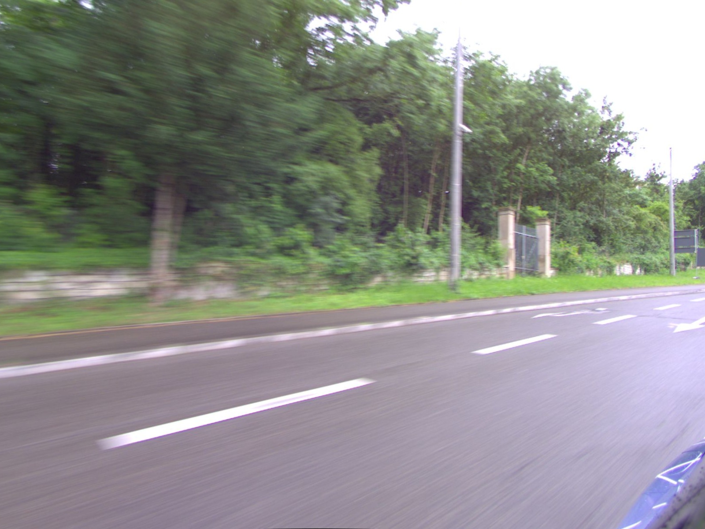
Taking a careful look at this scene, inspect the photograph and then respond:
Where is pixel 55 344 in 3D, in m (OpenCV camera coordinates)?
(-4.88, 1.27, 6.84)

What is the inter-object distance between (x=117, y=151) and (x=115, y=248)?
322 cm

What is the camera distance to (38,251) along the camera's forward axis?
367 inches

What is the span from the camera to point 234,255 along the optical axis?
12.6 metres

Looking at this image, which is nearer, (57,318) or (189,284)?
(57,318)

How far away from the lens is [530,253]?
29141mm

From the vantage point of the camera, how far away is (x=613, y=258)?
34674 millimetres

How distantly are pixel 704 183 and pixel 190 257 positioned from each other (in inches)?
3116

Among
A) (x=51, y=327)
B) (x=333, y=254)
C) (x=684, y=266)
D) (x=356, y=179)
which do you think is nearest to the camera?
(x=51, y=327)

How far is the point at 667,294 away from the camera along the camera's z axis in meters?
22.9

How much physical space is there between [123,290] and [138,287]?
38 centimetres

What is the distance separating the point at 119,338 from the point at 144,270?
3.78 metres

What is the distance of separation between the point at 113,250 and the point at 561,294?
17793mm

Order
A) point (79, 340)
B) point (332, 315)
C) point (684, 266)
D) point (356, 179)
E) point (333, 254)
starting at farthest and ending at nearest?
point (684, 266) > point (356, 179) > point (333, 254) > point (332, 315) > point (79, 340)

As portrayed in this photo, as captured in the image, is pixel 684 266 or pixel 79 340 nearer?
pixel 79 340

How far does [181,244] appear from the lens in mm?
12312

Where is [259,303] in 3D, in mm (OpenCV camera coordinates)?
(-2470, 993, 11459)

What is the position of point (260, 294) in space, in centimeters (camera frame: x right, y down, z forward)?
(-281, 86, 1310)

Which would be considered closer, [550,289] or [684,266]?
[550,289]

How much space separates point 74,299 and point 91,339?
125 inches

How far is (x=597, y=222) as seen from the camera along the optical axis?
40.5 m

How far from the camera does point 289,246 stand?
14.2 meters

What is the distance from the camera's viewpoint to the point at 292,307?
462 inches
